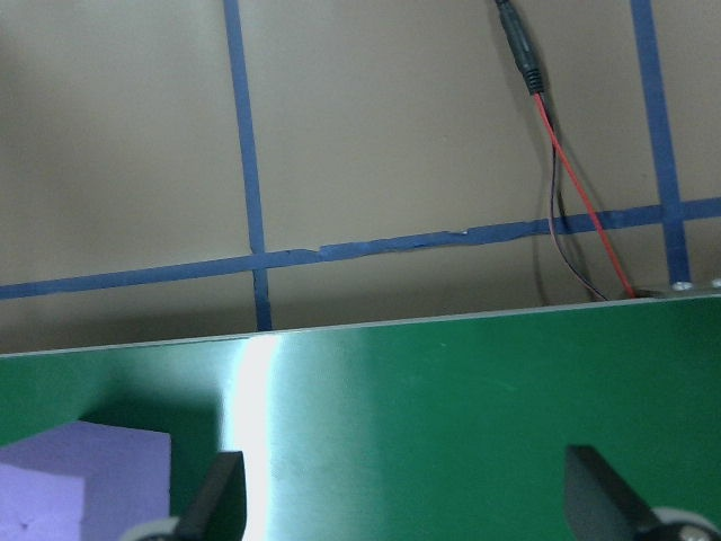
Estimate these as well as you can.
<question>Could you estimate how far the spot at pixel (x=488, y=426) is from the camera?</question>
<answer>Approximately 0.226 m.</answer>
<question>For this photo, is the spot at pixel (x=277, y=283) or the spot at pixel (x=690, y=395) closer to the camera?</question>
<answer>The spot at pixel (x=690, y=395).</answer>
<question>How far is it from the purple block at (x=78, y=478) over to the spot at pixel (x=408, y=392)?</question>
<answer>Approximately 0.147 m.</answer>
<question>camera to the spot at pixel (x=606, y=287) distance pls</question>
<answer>Approximately 0.282 m.</answer>
